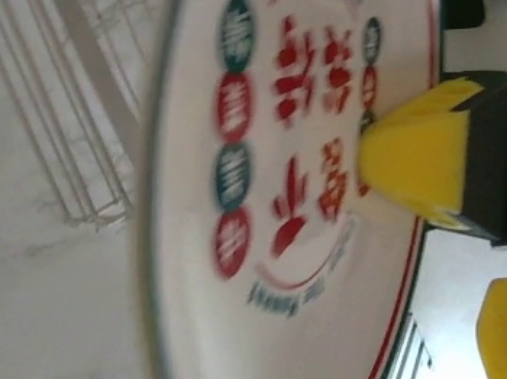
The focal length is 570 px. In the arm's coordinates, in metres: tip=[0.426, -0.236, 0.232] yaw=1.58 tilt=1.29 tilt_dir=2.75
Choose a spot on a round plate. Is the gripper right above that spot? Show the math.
Round plate: pixel (304, 29)
Where the gripper would land: (179, 312)
Error right in the picture ≈ 0.022 m
Error up in the picture ≈ 0.072 m
Picture right, in the arm's axes = (cos(yaw), sin(yaw)) = (cos(1.58), sin(1.58)) = (-0.009, 1.000)
Picture up, in the arm's axes = (-sin(yaw), cos(yaw)) = (-1.000, -0.009)
Move = error right × picture right + error up × picture up = 0.022 × (-0.009, 1.000) + 0.072 × (-1.000, -0.009) = (-0.072, 0.021) m
New position = tip + move = (0.426, -0.236) + (-0.072, 0.021) = (0.354, -0.215) m
Distance to move = √((-0.072)² + 0.021²) = 0.075 m
Lined up (within 0.02 m)? 0.075 ≥ 0.02, so no
